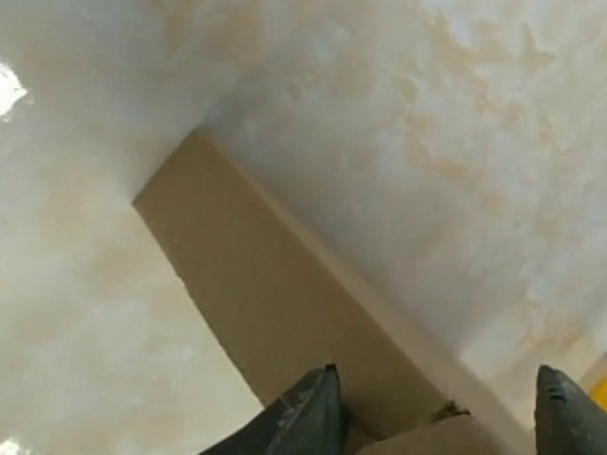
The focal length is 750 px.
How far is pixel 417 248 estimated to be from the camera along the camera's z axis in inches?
12.48

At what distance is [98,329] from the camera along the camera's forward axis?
0.252 m

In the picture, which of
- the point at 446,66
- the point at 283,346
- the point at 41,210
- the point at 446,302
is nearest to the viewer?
the point at 283,346

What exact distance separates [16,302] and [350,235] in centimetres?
11.8

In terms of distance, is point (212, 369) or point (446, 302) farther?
point (446, 302)

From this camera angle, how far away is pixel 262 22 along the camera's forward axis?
22.7 cm

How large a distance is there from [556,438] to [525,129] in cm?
22.3

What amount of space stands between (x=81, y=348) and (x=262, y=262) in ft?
0.302

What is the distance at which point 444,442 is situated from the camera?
141 mm

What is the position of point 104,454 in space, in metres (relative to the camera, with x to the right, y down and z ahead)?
(-0.071, 0.083, 0.281)

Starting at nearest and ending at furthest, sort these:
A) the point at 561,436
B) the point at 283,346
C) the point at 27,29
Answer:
the point at 561,436
the point at 283,346
the point at 27,29

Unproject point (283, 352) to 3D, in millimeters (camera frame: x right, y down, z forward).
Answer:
(-4, 29, 173)

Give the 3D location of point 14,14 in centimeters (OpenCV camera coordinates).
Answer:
(-6.7, -4.9, 19.3)

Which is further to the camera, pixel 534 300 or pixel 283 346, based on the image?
pixel 534 300

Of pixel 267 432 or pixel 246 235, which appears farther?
pixel 246 235

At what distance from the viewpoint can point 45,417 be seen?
25.9 centimetres

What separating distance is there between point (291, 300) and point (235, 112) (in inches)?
3.16

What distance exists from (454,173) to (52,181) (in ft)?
0.506

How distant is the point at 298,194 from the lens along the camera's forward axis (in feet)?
0.877

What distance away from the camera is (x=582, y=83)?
0.318 m

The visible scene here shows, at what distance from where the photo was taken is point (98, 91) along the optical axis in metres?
0.213

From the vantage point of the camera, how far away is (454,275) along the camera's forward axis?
13.38 inches

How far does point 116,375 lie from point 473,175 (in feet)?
0.523
